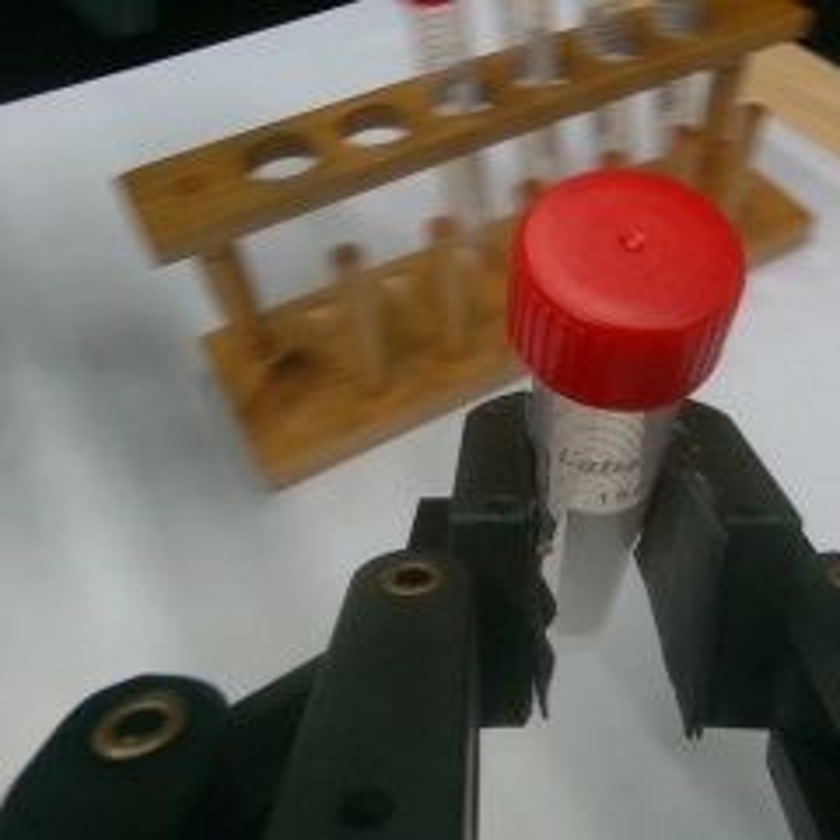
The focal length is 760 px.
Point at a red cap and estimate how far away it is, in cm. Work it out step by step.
Position in the image: (628, 253)
Endpoints: (613, 409), (639, 172)
Size in the image = √((639 - 613)² + (409 - 172)²) = 238 px
Actual size ≈ 1.8 cm
Distance = focal length × actual size / size in the image = 760 × 1.8 / 238 = 5.7 cm
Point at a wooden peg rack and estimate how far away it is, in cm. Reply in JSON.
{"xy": [323, 393], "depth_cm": 25.8}
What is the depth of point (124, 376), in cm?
28.3
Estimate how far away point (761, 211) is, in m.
0.313
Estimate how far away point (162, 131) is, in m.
0.378
